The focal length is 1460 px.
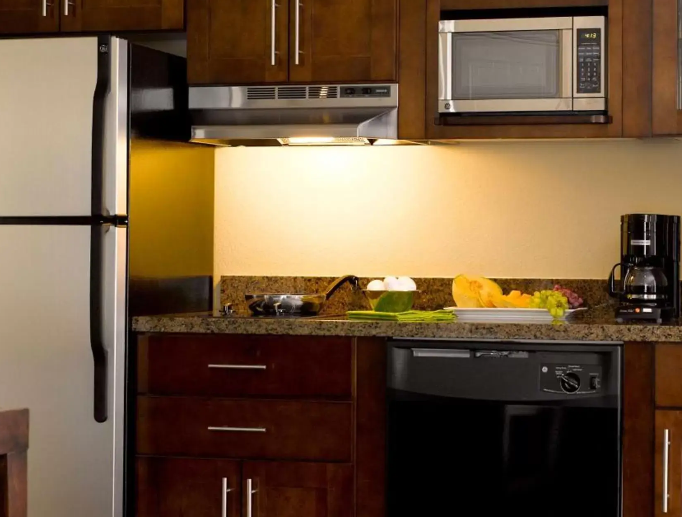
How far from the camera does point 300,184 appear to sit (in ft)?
15.0

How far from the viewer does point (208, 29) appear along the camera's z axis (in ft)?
13.9

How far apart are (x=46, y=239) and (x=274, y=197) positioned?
86cm

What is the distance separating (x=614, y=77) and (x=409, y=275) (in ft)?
3.02

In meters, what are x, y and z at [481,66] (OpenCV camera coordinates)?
(0.39, -0.54, 4.06)

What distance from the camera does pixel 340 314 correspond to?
14.4ft

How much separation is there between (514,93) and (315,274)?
93 cm

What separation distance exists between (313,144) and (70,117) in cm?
83

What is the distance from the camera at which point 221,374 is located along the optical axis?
4.01m

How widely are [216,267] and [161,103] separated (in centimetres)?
67

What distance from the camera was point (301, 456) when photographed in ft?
12.9

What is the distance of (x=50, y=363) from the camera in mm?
4002

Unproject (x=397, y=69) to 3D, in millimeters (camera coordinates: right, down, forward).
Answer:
(160, -537, 4121)

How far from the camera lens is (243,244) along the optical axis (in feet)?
15.2

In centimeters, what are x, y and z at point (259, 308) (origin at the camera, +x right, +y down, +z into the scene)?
(-24, 14, 424)

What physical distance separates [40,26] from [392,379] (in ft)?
5.08

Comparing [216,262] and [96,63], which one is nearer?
[96,63]

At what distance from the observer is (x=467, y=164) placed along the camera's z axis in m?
4.44

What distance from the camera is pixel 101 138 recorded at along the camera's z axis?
3.94 m
